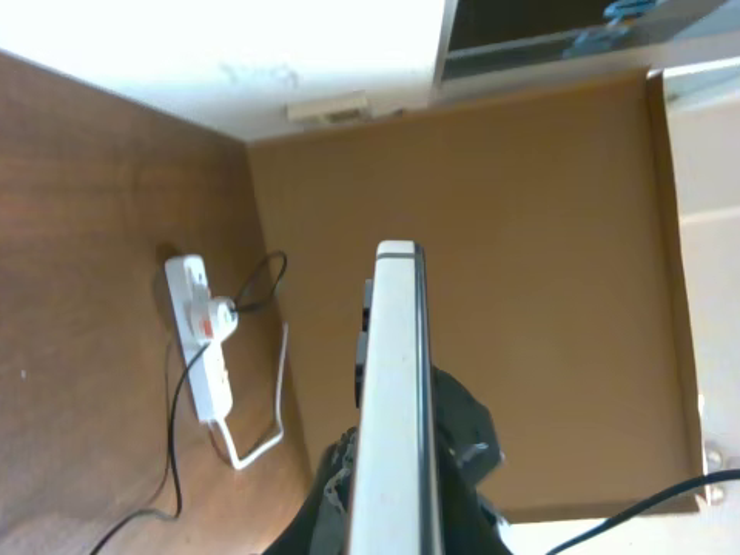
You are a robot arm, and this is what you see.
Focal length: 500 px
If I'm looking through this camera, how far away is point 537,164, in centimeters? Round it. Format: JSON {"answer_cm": 93}
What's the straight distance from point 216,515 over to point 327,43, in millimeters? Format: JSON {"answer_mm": 573}
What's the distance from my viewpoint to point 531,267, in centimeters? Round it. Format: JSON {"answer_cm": 95}
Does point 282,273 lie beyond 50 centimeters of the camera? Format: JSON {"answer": true}
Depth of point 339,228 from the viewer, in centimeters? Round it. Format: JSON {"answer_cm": 100}
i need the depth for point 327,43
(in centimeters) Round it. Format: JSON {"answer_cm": 51}
